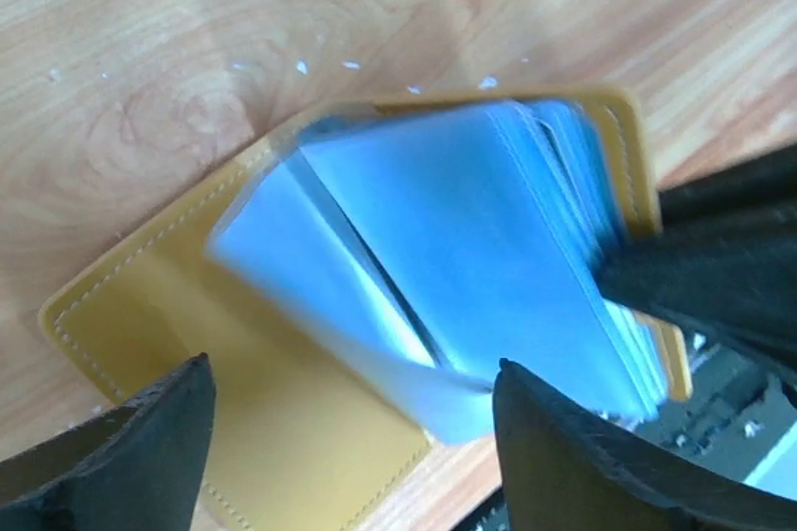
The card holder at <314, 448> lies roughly 0.049m from the fingertips.
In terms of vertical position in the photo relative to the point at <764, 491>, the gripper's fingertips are further up.
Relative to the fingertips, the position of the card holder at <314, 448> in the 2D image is lower.
